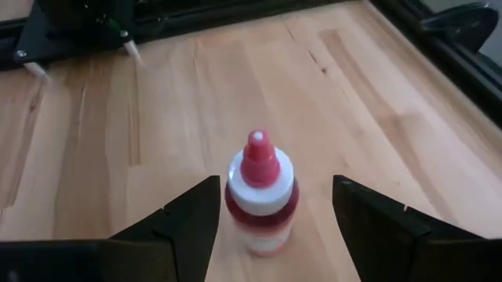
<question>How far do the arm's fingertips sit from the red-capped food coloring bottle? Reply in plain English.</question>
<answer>Around 1.4 centimetres to the red-capped food coloring bottle.</answer>
